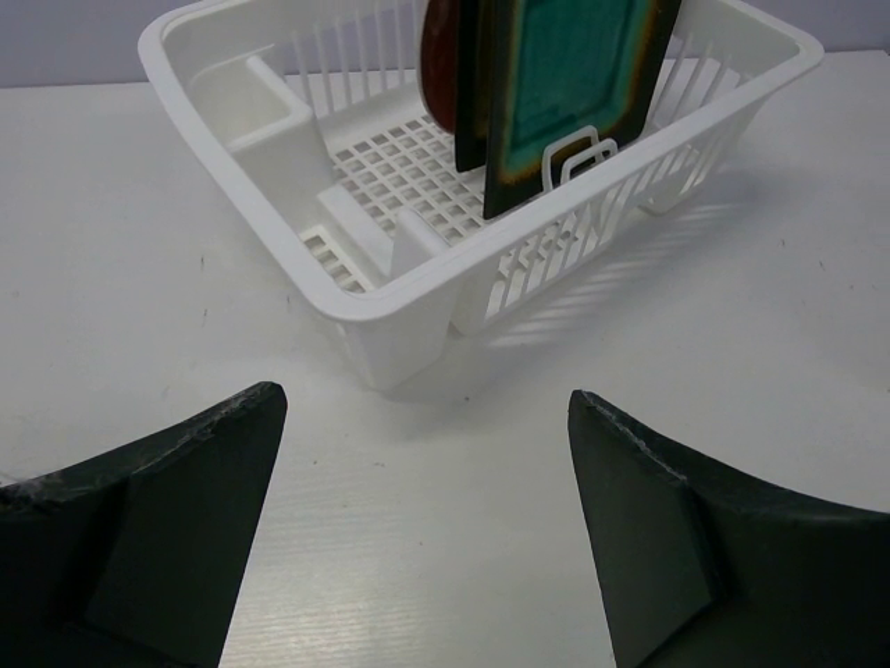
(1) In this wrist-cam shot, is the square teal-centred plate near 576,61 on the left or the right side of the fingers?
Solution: right
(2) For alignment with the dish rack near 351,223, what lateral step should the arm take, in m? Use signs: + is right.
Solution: -0.070
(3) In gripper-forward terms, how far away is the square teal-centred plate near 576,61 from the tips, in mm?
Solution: 358
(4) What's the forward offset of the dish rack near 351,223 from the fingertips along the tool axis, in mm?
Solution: 258
